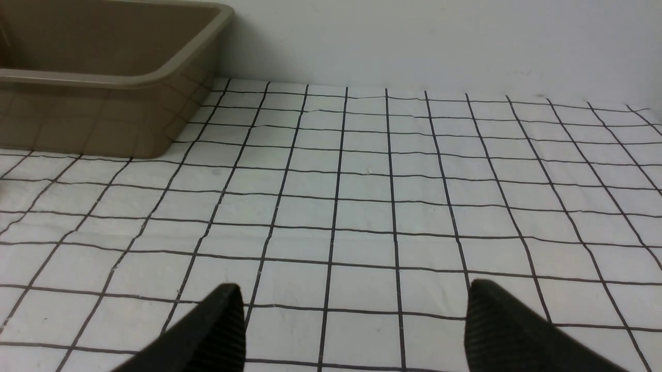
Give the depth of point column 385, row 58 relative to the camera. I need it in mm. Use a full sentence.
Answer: Point column 385, row 58 sits 555 mm from the camera.
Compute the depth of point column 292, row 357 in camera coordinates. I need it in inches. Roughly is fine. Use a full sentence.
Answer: Looking through the camera, point column 292, row 357 is about 11 in away.
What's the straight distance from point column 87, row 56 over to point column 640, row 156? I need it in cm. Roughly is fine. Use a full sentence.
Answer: The vector from point column 87, row 56 to point column 640, row 156 has a length of 62 cm.
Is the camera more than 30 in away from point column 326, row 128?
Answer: No
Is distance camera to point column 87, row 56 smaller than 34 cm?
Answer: No
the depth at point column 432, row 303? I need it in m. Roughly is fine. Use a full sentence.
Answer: The camera is separated from point column 432, row 303 by 0.30 m.
